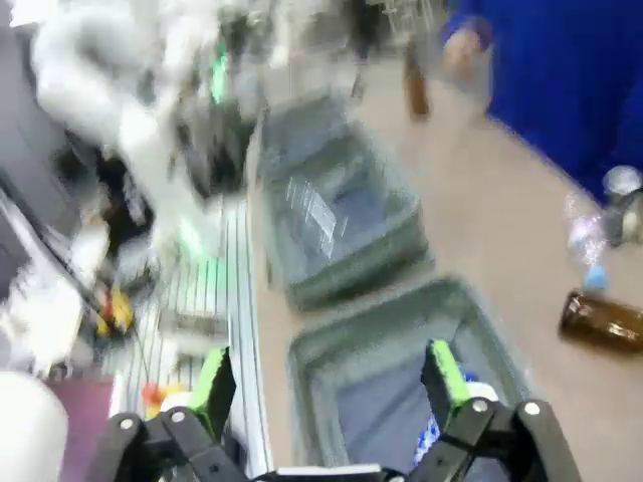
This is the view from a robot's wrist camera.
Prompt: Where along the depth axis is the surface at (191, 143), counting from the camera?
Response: Around 235.9 centimetres.

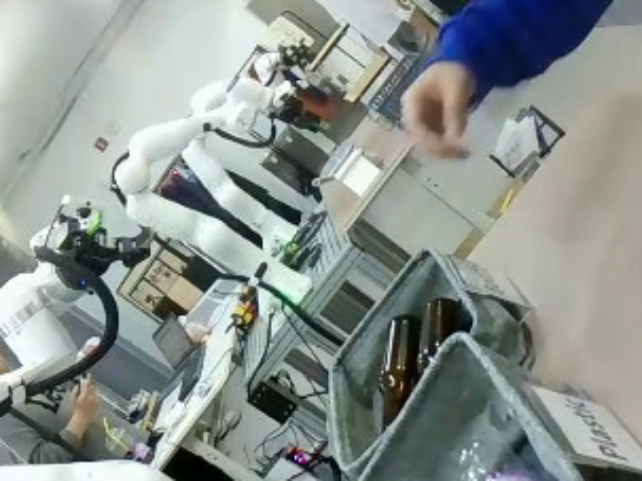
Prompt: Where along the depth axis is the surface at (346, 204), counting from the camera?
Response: Around 239.6 centimetres.

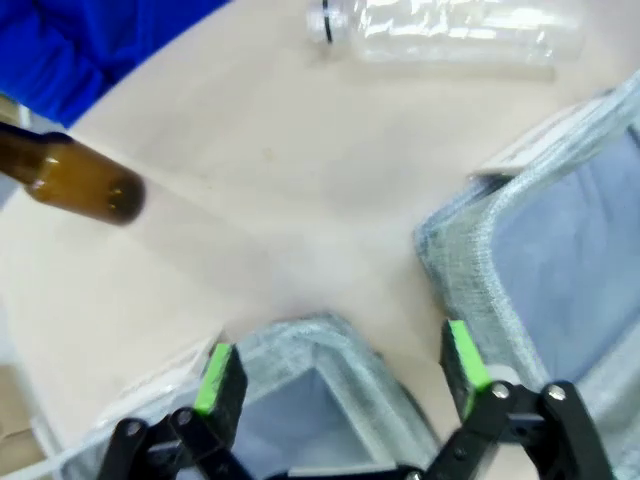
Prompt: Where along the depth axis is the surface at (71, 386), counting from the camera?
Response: Around 29.1 centimetres.

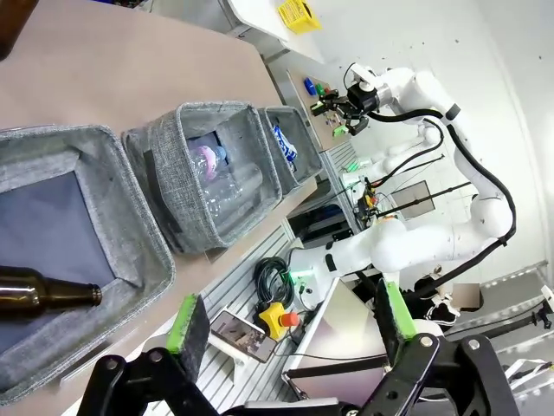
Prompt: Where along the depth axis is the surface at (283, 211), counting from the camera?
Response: Around 84.0 centimetres.

